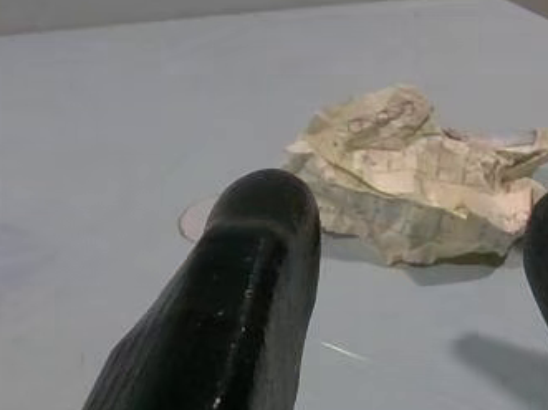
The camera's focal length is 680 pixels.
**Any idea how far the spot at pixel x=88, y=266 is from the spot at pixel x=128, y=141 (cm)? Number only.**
13.5

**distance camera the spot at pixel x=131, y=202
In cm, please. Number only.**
37.3

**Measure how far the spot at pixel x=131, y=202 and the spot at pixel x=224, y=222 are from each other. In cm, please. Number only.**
29.6

